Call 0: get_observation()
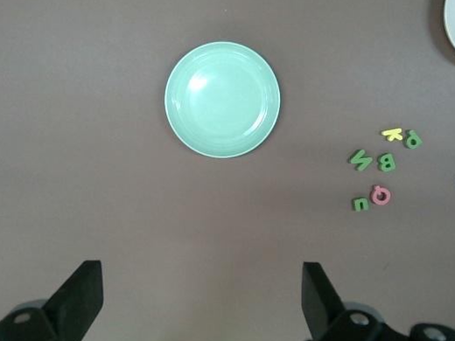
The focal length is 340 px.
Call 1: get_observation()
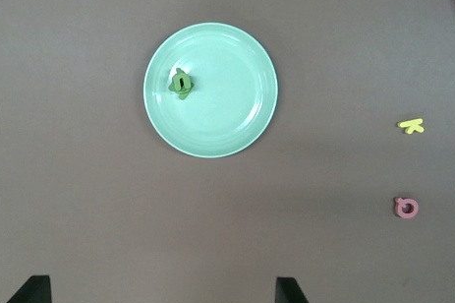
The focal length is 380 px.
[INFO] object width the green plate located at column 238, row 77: 8 inches
